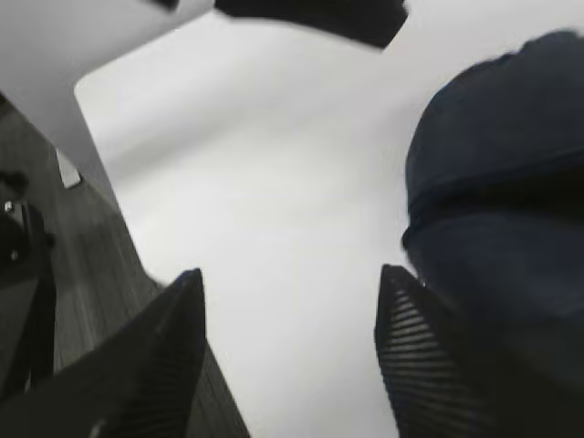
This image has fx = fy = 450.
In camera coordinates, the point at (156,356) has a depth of 0.081 metres.
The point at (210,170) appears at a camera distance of 0.511 metres.
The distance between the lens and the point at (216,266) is 0.417 metres.
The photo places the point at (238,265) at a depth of 0.413 metres.
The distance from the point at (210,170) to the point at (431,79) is 0.270 metres.
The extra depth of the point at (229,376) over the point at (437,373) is 0.266 metres.
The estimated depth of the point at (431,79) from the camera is 0.507 metres.
